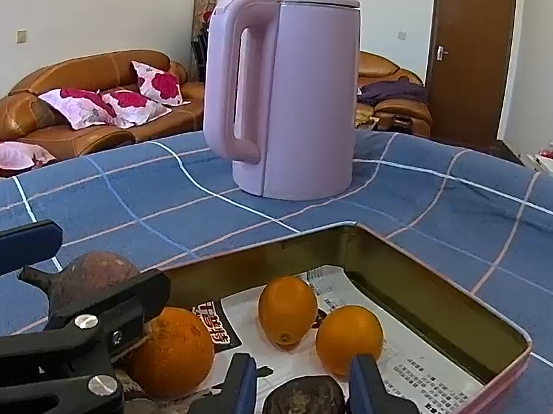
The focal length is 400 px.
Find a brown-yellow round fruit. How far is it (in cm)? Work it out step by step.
Pixel: (350, 331)
Edge pixels: (319, 356), (378, 320)
Size in the image = sqrt((378 - 319)^2 + (356 - 320)^2) = 69 px
Actual size: about 3.6 cm
Distance = focal length * actual size / size in the image = 400 * 3.6 / 69 = 20.9 cm
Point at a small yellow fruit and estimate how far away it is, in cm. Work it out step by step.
Pixel: (285, 302)
Edge pixels: (265, 335), (307, 283)
Size in the image = sqrt((307 - 265)^2 + (335 - 283)^2) = 67 px
Actual size: about 3.7 cm
Distance = focal length * actual size / size in the image = 400 * 3.7 / 67 = 22.1 cm
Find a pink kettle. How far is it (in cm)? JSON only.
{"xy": [281, 55], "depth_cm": 33.8}
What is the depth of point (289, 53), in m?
0.337
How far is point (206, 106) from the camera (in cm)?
33.4
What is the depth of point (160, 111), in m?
2.433
